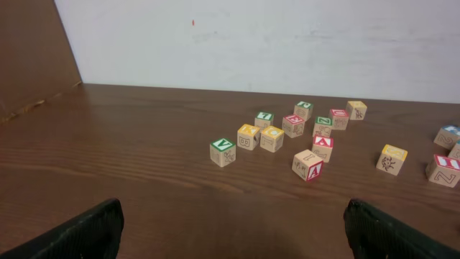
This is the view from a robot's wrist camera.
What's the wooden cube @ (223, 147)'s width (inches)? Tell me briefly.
The wooden cube @ (223, 147) is approximately 1.6 in in width.

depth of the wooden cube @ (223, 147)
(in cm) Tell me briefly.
In camera coordinates, the wooden cube @ (223, 147) has a depth of 35.6 cm.

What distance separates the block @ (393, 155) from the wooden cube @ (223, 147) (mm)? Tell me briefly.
The block @ (393, 155) and the wooden cube @ (223, 147) are 252 mm apart.

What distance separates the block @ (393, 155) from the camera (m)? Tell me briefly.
The block @ (393, 155) appears at a camera distance of 0.341 m.

